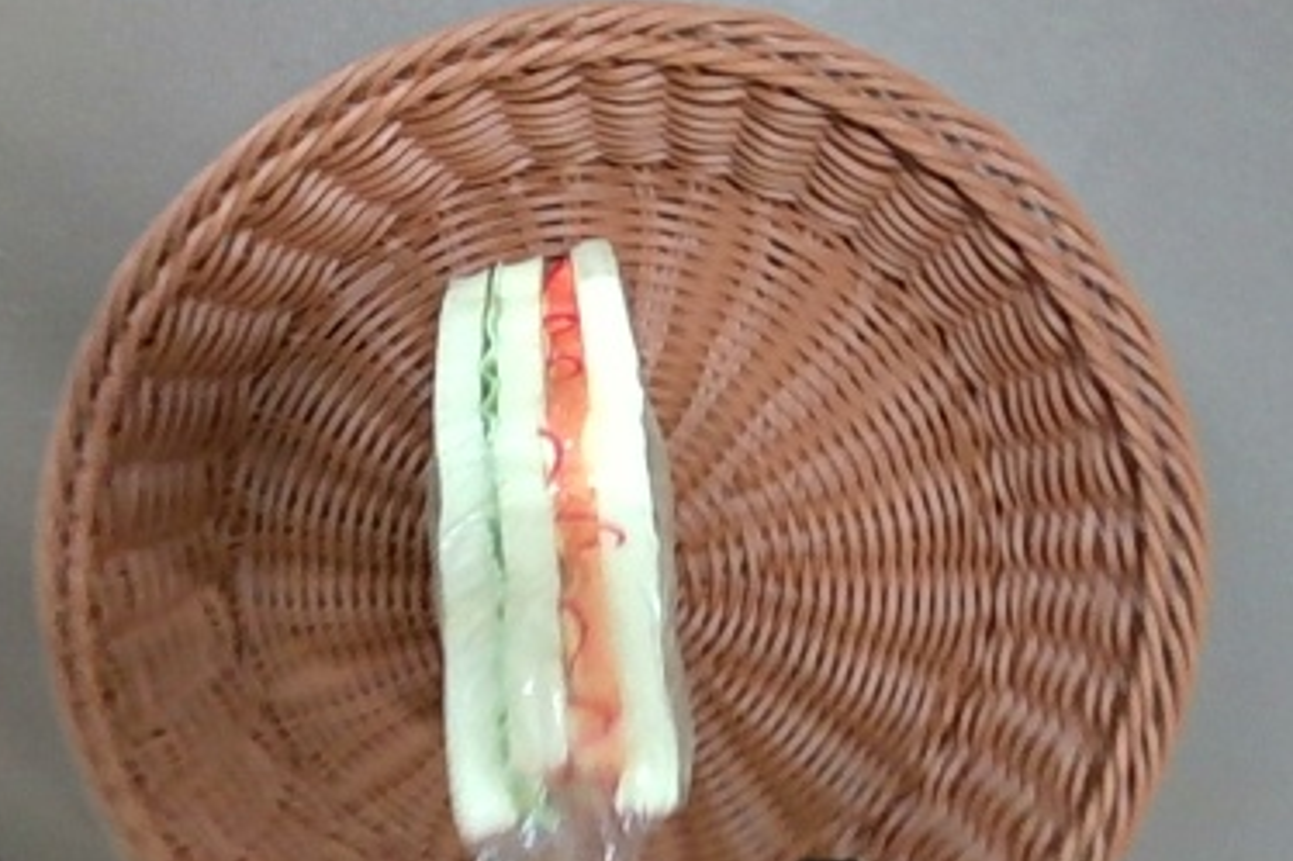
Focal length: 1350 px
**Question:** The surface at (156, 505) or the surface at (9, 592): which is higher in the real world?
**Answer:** The surface at (156, 505) is higher.

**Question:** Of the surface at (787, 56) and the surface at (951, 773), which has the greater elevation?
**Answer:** The surface at (787, 56) is higher.

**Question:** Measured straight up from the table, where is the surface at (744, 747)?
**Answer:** It's 16 mm up.

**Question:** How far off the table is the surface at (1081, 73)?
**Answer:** It's 0 mm up.

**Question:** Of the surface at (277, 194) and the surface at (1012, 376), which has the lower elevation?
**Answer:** It's the surface at (1012, 376).

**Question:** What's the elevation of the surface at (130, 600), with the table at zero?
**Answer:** Its height is 39 mm.

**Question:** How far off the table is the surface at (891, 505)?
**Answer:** It's 19 mm up.

